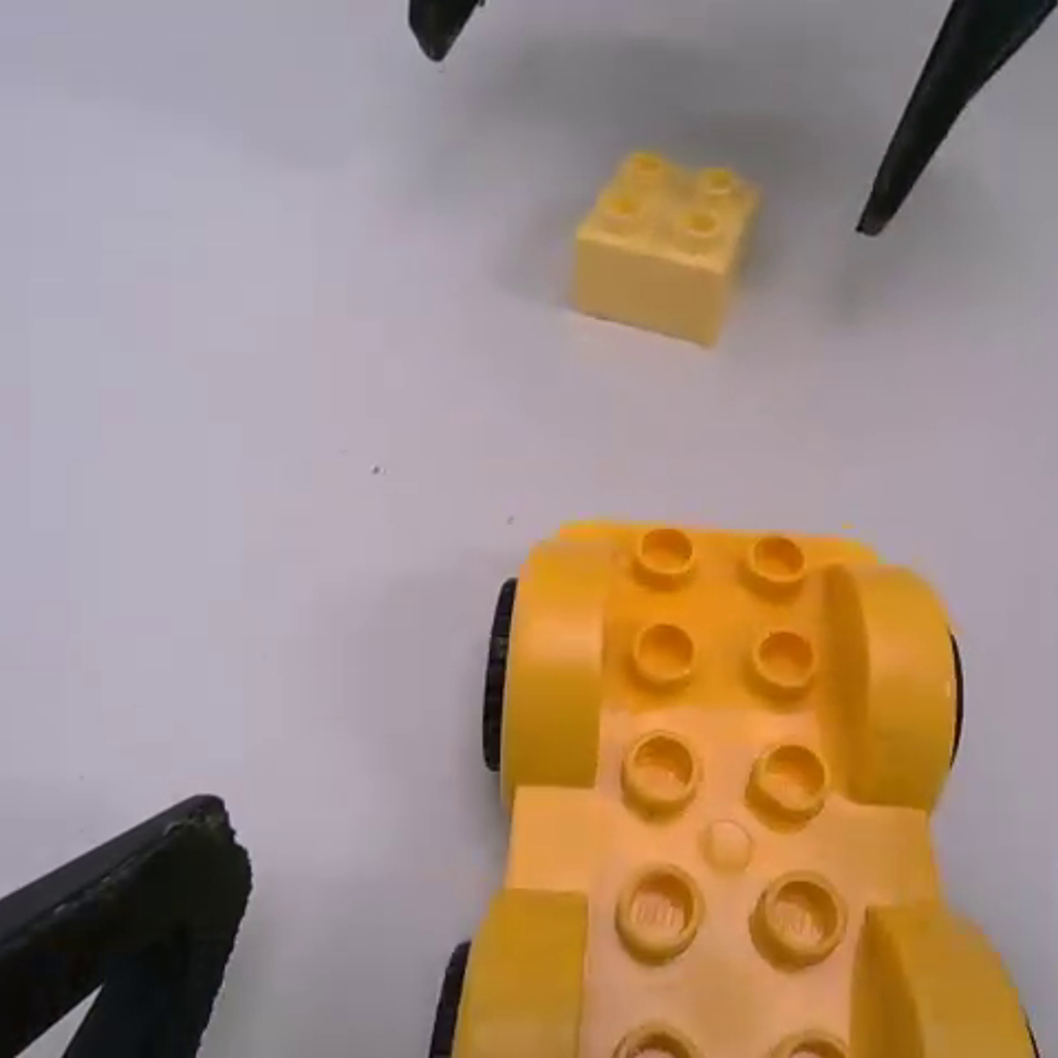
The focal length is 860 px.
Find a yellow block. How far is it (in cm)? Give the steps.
Location: (664, 247)
Opposite edges: (638, 326), (680, 166)
Size in the image = √((680 - 638)² + (326 - 166)²) = 165 px
Physical size ≈ 3.5 cm
Depth = focal length · physical size / size in the image = 860 · 3.5 / 165 = 18.2 cm
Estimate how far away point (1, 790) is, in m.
0.117
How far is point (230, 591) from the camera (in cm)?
13.9
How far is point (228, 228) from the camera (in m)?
0.194
